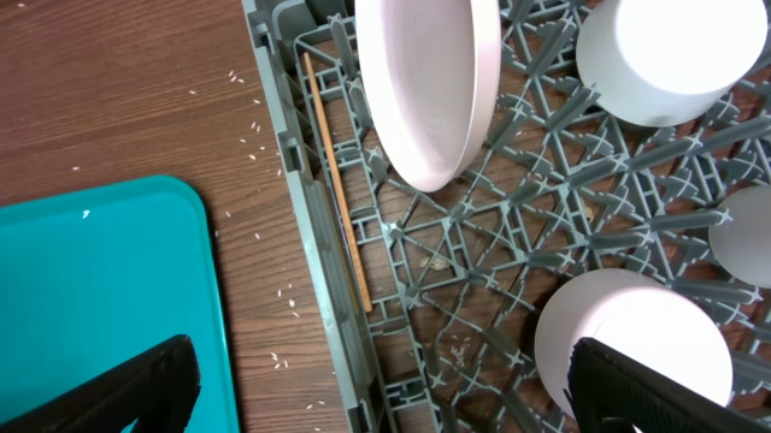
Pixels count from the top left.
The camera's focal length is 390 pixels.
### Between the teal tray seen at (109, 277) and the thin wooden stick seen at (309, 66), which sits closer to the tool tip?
thin wooden stick

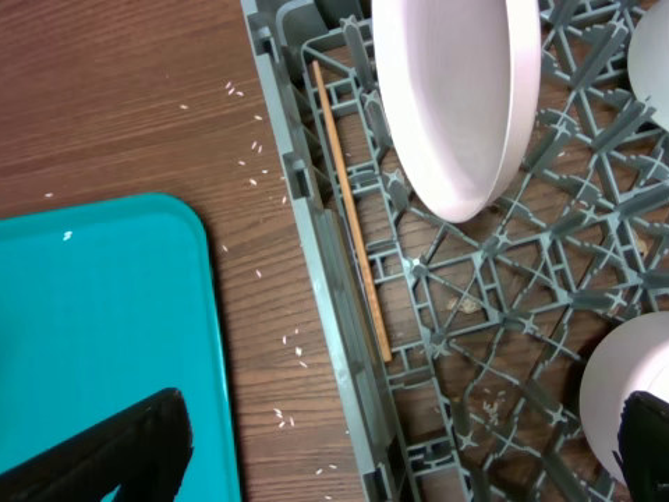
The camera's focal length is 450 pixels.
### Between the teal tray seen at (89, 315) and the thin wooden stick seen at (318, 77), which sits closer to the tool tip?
thin wooden stick

